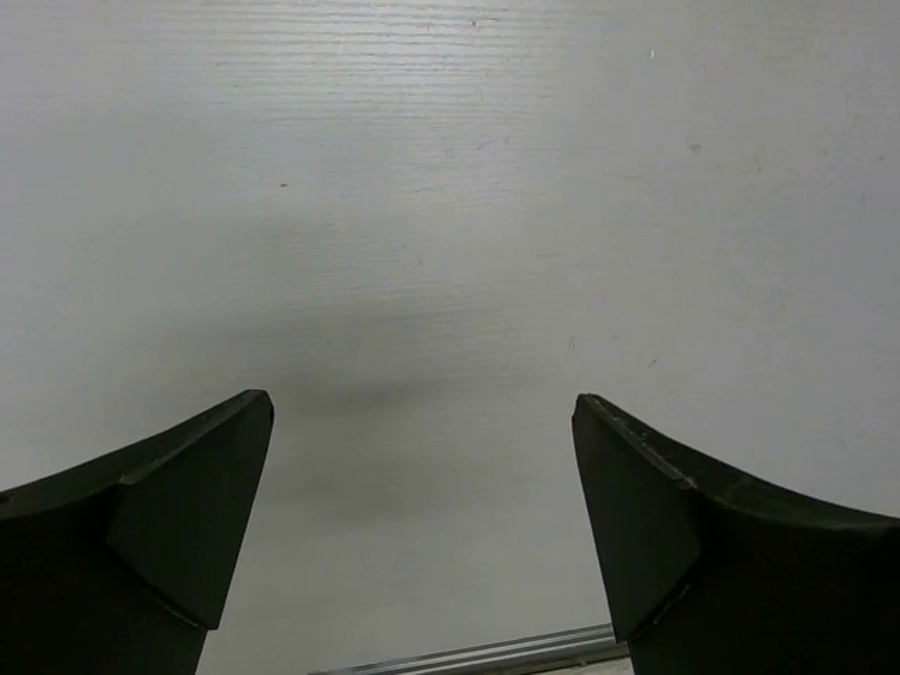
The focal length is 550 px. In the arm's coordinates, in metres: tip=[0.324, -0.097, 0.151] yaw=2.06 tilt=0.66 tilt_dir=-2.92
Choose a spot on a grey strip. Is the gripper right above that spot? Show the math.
Grey strip: at (582, 646)
Going straight down, the gripper lands at: (377, 308)
Offset right in the image ≈ 0.133 m
Offset up in the image ≈ -0.241 m
Image right, in the arm's axes = (cos(yaw), sin(yaw)) = (cos(2.06), sin(2.06)) = (-0.470, 0.883)
Image up, in the arm's axes = (-sin(yaw), cos(yaw)) = (-0.883, -0.470)
Move = offset right · image right + offset up · image up = 0.133 · (-0.470, 0.883) + (-0.241) · (-0.883, -0.470) = (0.150, 0.231) m
Goal = tip + move = (0.324, -0.097) + (0.150, 0.231) = (0.474, 0.134) m
Distance to move = √(0.150² + 0.231²) = 0.275 m
Lined up (within 0.02 m)? 0.275 ≥ 0.02, so no
